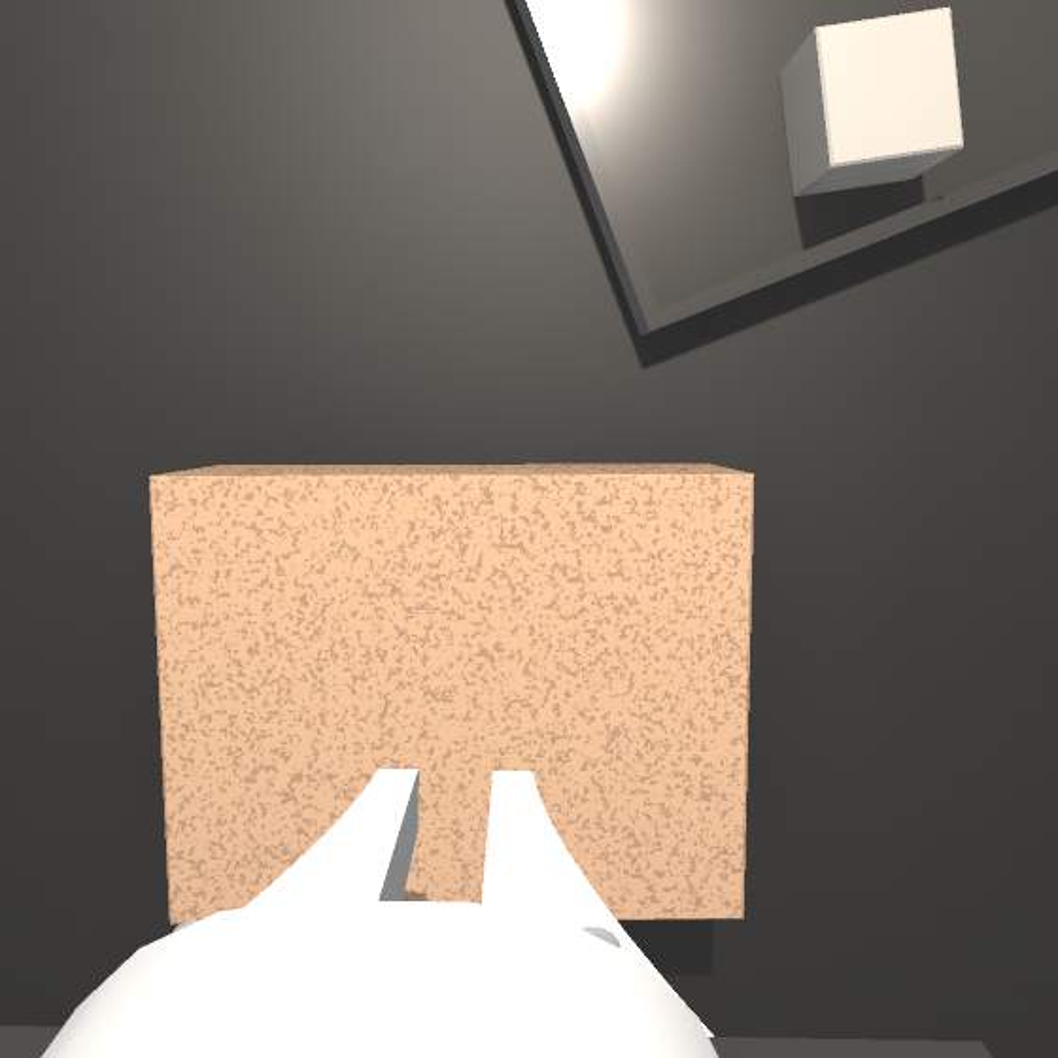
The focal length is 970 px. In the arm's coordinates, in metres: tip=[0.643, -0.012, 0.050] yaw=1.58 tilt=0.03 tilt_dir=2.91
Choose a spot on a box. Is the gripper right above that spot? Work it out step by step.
Box: pixel (456, 669)
Where the gripper would land: (471, 696)
Gap right in the picture: about -0.003 m
Gap up in the picture: about 0.007 m
Picture right, in the arm's axes = (cos(yaw), sin(yaw)) = (cos(1.58), sin(1.58)) = (-0.009, 1.000)
Picture up, in the arm's axes = (-sin(yaw), cos(yaw)) = (-1.000, -0.009)
Move = gap right * picture right + gap up * picture up = -0.003 * (-0.009, 1.000) + 0.007 * (-1.000, -0.009) = (-0.007, -0.003) m
New position = tip + move = (0.643, -0.012) + (-0.007, -0.003) = (0.636, -0.015) m
Length of the move = sqrt((-0.007)^2 + (-0.003)^2) = 0.008 m
Lined up (within 0.02 m)? 0.008 < 0.02, so yes
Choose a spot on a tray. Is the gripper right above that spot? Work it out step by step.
Tray: pixel (728, 140)
Where the gripper would land: (471, 696)
Gap right in the picture: about 0.064 m
Gap up in the picture: about 0.139 m
Picture right, in the arm's axes = (cos(yaw), sin(yaw)) = (cos(1.58), sin(1.58)) = (-0.009, 1.000)
Picture up, in the arm's axes = (-sin(yaw), cos(yaw)) = (-1.000, -0.009)
Move = gap right * picture right + gap up * picture up = 0.064 * (-0.009, 1.000) + 0.139 * (-1.000, -0.009) = (-0.140, 0.063) m
New position = tip + move = (0.643, -0.012) + (-0.140, 0.063) = (0.503, 0.051) m
Length of the move = sqrt((-0.140)^2 + 0.063^2) = 0.154 m
Lined up (within 0.02 m)? 0.154 >= 0.02, so no
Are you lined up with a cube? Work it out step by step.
Cube: pixel (871, 102)
Where the gripper would land: (471, 696)
Gap right in the picture: about 0.090 m
Gap up in the picture: about 0.140 m
Picture right, in the arm's axes = (cos(yaw), sin(yaw)) = (cos(1.58), sin(1.58)) = (-0.009, 1.000)
Picture up, in the arm's axes = (-sin(yaw), cos(yaw)) = (-1.000, -0.009)
Move = gap right * picture right + gap up * picture up = 0.090 * (-0.009, 1.000) + 0.140 * (-1.000, -0.009) = (-0.141, 0.089) m
New position = tip + move = (0.643, -0.012) + (-0.141, 0.089) = (0.502, 0.077) m
Length of the move = sqrt((-0.141)^2 + 0.089^2) = 0.167 m
Lined up (within 0.02 m)? 0.167 >= 0.02, so no
